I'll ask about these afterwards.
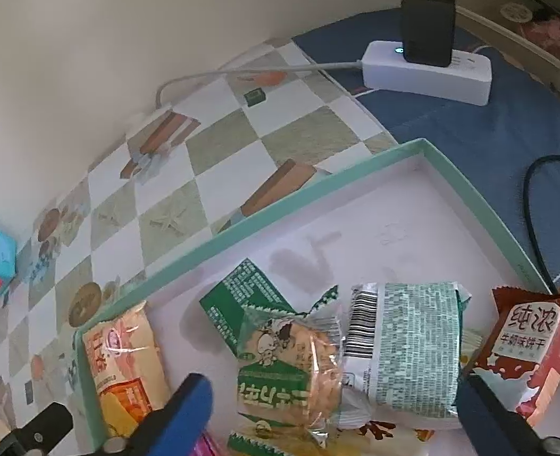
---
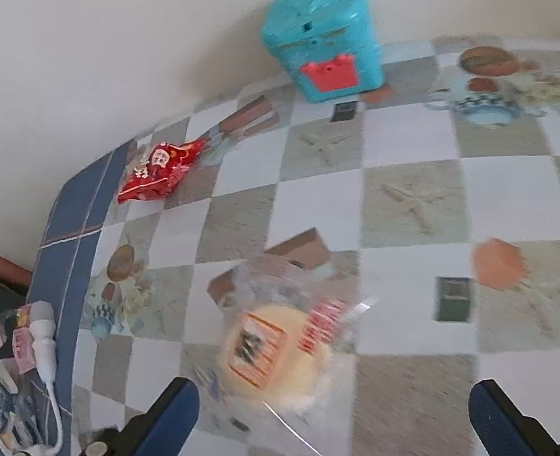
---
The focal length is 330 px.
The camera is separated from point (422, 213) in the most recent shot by 18.3 cm.
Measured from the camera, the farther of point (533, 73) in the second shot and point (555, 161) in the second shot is point (533, 73) in the second shot.
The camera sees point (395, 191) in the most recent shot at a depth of 19.8 cm.
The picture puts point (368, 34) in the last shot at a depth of 20.7 cm.
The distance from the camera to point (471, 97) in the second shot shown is 20.4 cm.
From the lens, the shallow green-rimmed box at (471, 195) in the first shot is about 16.7 cm away.
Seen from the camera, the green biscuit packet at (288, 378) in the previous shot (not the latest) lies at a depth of 11.7 cm.
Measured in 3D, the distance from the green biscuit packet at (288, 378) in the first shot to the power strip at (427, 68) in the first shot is 26.0 cm.
